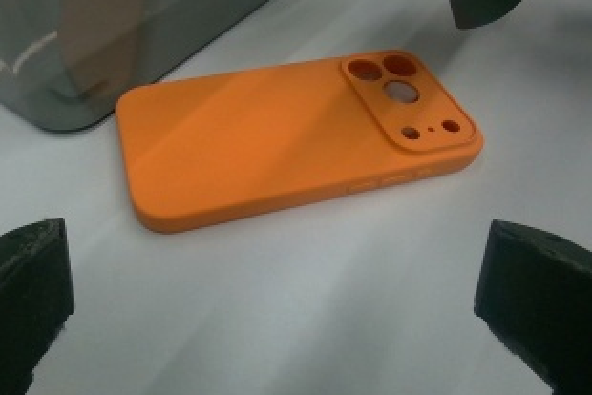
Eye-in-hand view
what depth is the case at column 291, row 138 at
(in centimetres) 17.4 centimetres.
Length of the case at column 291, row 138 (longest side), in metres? 0.150 metres.
